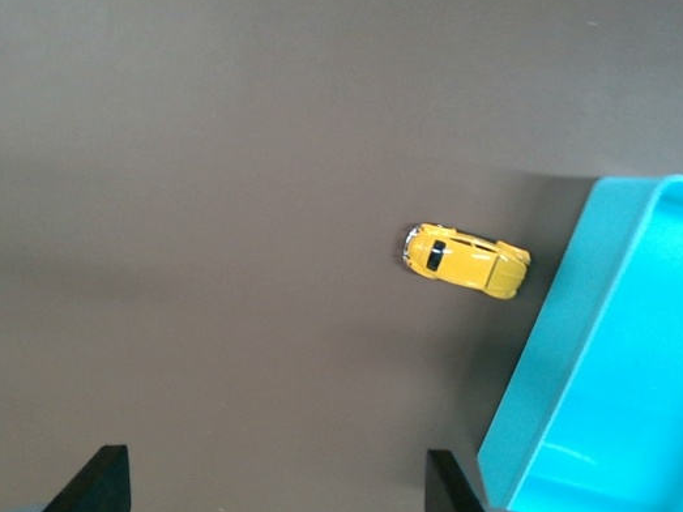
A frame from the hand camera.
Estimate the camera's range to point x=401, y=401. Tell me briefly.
Depth: 50.0cm.
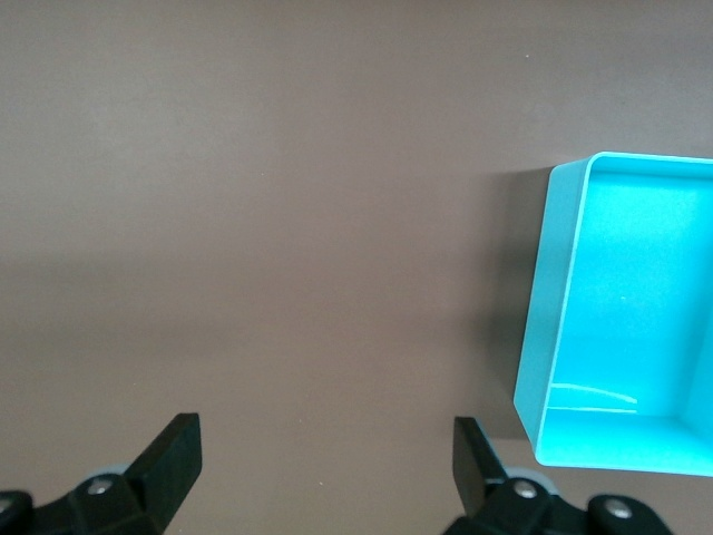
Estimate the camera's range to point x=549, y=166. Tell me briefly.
Depth: 48.8cm.
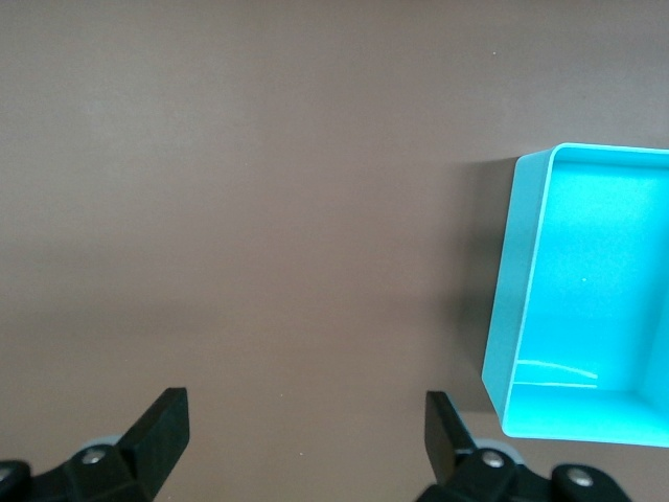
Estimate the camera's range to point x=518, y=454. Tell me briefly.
Depth: 57.2cm.
